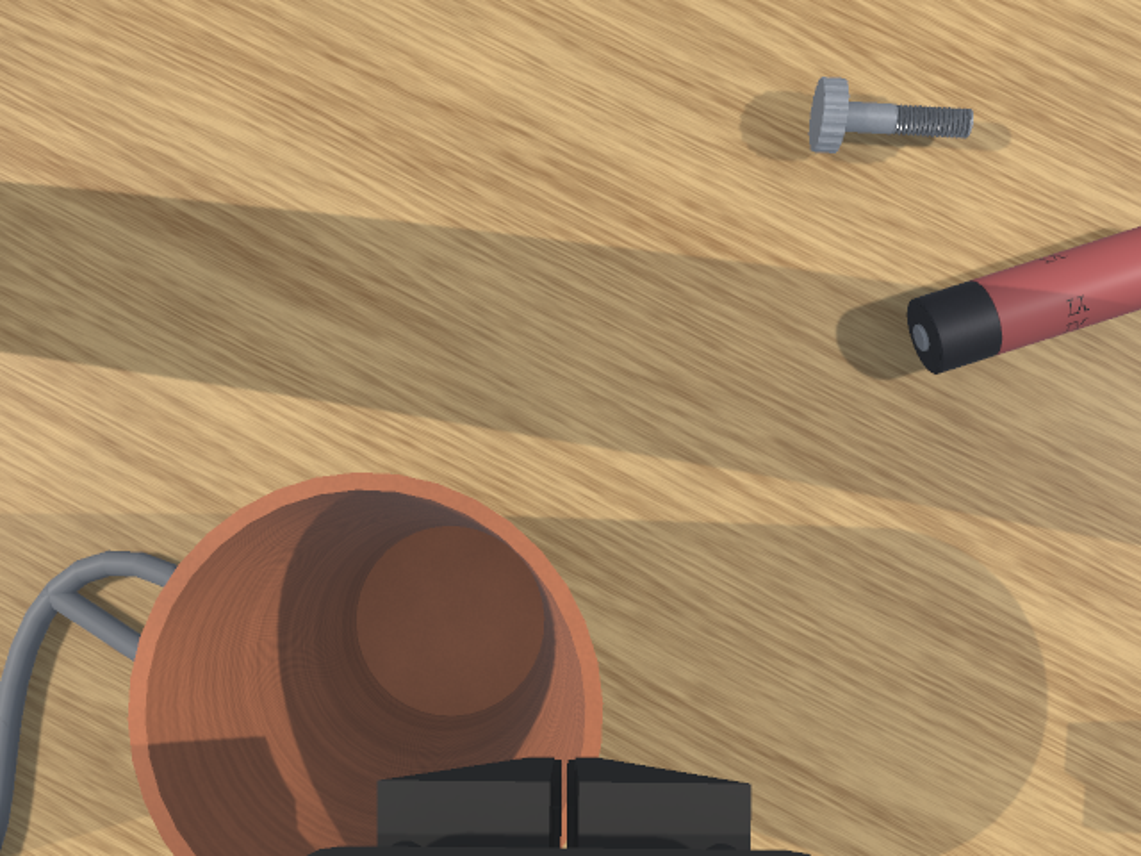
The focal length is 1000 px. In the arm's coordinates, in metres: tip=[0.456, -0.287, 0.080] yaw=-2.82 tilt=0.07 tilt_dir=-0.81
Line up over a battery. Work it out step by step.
Battery: at (1027, 302)
Going straight down, the gripper lands at: (569, 743)
Gap right in the image ≈ 0.113 m
Gap up in the image ≈ 0.094 m
Image right, in the arm's axes = (cos(yaw), sin(yaw)) = (cos(-2.82), sin(-2.82)) = (-0.949, -0.316)
Image up, in the arm's axes = (-sin(yaw), cos(yaw)) = (0.316, -0.949)
Move = gap right · image right + gap up · image up = 0.113 · (-0.949, -0.316) + 0.094 · (0.316, -0.949) = (-0.078, -0.125) m
Goal = tip + move = (0.456, -0.287) + (-0.078, -0.125) = (0.378, -0.412) m
Length of the move = √((-0.078)² + (-0.125)²) = 0.147 m
Lined up to begin with (within 0.02 m)? 0.147 ≥ 0.02, so no
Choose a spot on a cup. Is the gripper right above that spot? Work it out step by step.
Cup: at (350, 664)
Going straight down, the gripper lands at: (569, 743)
Gap right in the image ≈ -0.059 m
Gap up in the image ≈ -0.001 m
Image right, in the arm's axes = (cos(yaw), sin(yaw)) = (cos(-2.82), sin(-2.82)) = (-0.949, -0.316)
Image up, in the arm's axes = (-sin(yaw), cos(yaw)) = (0.316, -0.949)
Move = gap right · image right + gap up · image up = -0.059 · (-0.949, -0.316) + (-0.001) · (0.316, -0.949) = (0.056, 0.020) m
Goal = tip + move = (0.456, -0.287) + (0.056, 0.020) = (0.512, -0.267) m
Length of the move = √(0.056² + 0.020²) = 0.059 m
Lined up (within 0.02 m)? 0.059 ≥ 0.02, so no
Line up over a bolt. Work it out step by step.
Bolt: at (876, 118)
Going straight down, the gripper lands at: (569, 743)
Gap right in the image ≈ 0.076 m
Gap up in the image ≈ 0.143 m
Image right, in the arm's axes = (cos(yaw), sin(yaw)) = (cos(-2.82), sin(-2.82)) = (-0.949, -0.316)
Image up, in the arm's axes = (-sin(yaw), cos(yaw)) = (0.316, -0.949)
Move = gap right · image right + gap up · image up = 0.076 · (-0.949, -0.316) + 0.143 · (0.316, -0.949) = (-0.027, -0.160) m
Goal = tip + move = (0.456, -0.287) + (-0.027, -0.160) = (0.429, -0.447) m
Length of the move = √((-0.027)² + (-0.160)²) = 0.162 m
Lined up to begin with (within 0.02 m)? 0.162 ≥ 0.02, so no
